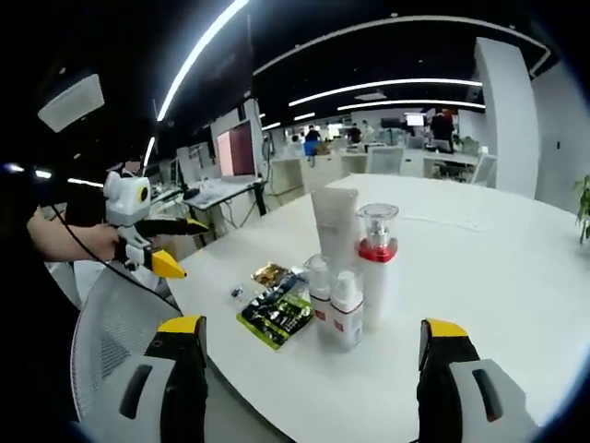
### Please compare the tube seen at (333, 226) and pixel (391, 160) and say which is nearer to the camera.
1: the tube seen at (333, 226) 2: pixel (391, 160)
1

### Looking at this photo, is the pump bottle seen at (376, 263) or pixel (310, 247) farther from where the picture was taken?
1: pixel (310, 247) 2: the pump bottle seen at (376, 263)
1

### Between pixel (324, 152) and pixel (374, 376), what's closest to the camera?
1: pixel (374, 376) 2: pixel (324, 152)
1

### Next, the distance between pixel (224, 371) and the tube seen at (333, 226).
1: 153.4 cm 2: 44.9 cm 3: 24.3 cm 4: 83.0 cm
3

